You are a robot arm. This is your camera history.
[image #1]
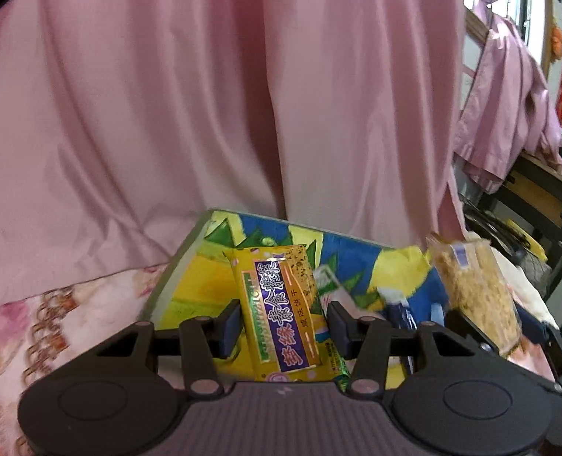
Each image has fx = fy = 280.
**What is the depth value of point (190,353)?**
3 inches

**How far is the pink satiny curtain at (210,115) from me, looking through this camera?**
13 inches

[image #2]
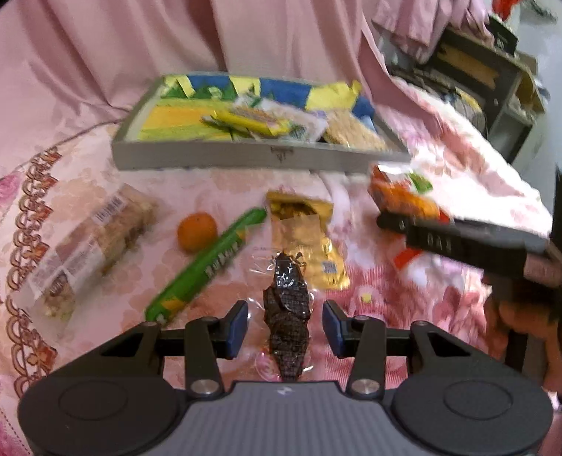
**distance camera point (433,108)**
17 inches

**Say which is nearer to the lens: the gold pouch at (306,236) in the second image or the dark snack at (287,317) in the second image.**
the dark snack

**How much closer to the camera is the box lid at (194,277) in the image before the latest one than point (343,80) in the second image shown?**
6 inches

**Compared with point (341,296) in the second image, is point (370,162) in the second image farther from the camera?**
yes

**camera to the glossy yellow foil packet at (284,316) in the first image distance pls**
6 inches

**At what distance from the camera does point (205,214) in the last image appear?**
9 inches

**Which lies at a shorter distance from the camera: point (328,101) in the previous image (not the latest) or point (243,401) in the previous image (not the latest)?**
point (243,401) in the previous image (not the latest)

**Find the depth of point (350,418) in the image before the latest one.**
2 inches

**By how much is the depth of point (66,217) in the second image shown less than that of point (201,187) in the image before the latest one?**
7 inches

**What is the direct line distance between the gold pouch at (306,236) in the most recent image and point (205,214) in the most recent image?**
3 inches

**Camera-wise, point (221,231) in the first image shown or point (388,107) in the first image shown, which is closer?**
point (388,107) in the first image shown

